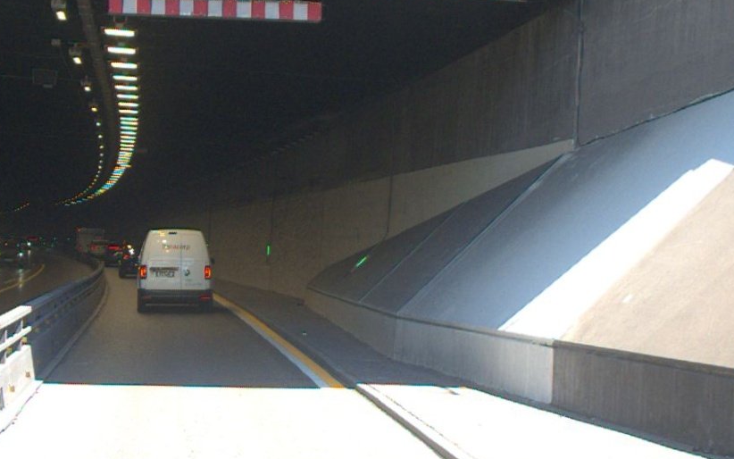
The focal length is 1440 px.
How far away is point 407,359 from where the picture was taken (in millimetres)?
19268

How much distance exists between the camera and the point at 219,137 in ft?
158

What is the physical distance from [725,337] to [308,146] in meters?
31.3

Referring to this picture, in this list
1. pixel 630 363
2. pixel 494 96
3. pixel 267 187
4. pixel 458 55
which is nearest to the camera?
pixel 630 363

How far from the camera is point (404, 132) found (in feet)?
101

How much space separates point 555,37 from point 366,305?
544 centimetres

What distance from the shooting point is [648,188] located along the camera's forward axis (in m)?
16.7

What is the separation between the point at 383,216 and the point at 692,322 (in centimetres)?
1940

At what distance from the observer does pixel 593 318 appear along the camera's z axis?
576 inches

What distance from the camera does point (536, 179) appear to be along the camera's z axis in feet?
67.2

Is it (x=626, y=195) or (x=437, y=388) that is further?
(x=626, y=195)

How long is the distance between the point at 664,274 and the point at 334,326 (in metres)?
12.9

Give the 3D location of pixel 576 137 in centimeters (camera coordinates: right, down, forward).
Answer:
(284, -120, 2020)

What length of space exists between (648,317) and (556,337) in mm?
1492

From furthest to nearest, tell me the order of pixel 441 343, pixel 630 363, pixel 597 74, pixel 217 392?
pixel 597 74 → pixel 441 343 → pixel 217 392 → pixel 630 363

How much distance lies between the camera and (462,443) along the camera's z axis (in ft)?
37.1

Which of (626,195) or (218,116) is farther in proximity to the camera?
(218,116)

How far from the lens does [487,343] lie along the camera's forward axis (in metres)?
16.7

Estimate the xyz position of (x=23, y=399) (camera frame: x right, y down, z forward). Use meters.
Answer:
(-3.29, 1.56, 13.60)

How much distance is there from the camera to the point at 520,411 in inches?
551

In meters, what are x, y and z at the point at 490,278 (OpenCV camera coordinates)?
(1.51, 0.57, 18.13)

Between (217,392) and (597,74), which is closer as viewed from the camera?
(217,392)

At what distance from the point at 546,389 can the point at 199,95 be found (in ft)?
68.6
